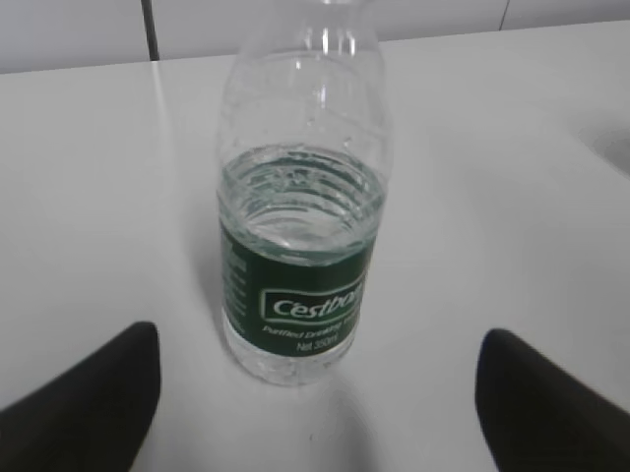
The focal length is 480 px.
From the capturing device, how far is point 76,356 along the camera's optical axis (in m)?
0.212

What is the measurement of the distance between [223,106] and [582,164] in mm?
276

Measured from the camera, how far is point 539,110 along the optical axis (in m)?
0.422

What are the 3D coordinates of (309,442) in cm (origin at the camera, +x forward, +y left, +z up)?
(19.0, 0.2, -8.7)

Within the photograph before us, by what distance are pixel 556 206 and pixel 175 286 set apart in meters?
0.244

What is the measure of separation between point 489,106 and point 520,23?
0.838 feet

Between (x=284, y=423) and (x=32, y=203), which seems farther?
(x=32, y=203)

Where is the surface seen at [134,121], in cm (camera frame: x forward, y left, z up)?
(36.3, 13.5, 7.4)

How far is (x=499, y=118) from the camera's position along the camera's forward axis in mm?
406

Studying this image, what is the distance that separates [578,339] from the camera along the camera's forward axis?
237 mm

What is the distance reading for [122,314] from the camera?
0.230m

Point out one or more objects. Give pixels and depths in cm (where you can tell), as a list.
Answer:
- water [296, 197]
- bottle [300, 256]: 15.1 cm

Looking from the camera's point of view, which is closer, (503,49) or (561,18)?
(503,49)

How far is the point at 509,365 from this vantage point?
10.2cm

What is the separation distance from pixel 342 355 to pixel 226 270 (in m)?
0.066

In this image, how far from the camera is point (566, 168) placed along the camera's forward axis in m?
0.354

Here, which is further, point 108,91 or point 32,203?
point 108,91

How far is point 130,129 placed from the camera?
354 millimetres
